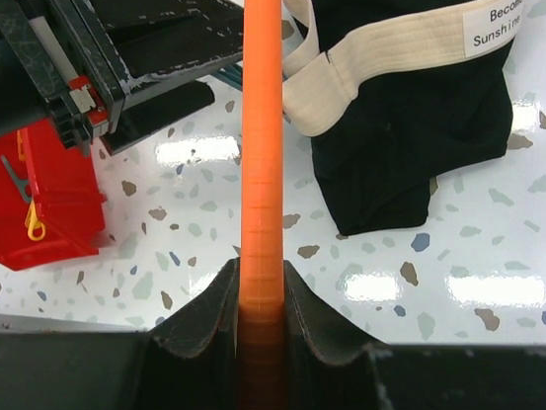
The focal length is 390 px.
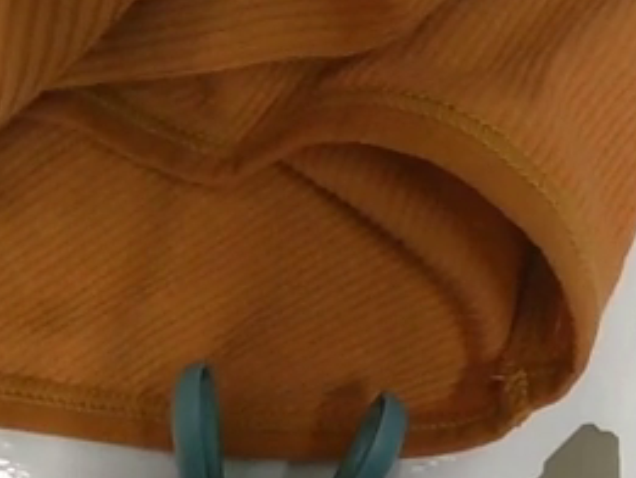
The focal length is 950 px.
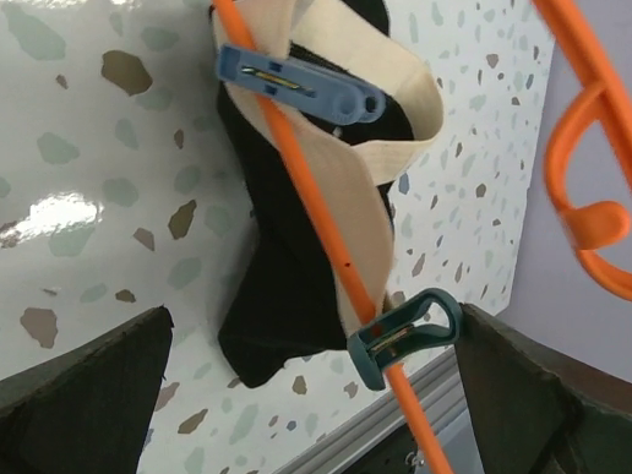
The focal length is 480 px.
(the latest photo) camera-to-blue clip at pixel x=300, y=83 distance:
14.5 centimeters
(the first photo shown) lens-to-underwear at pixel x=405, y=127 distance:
28.1 centimeters
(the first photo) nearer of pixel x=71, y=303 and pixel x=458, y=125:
Pixel x=458, y=125
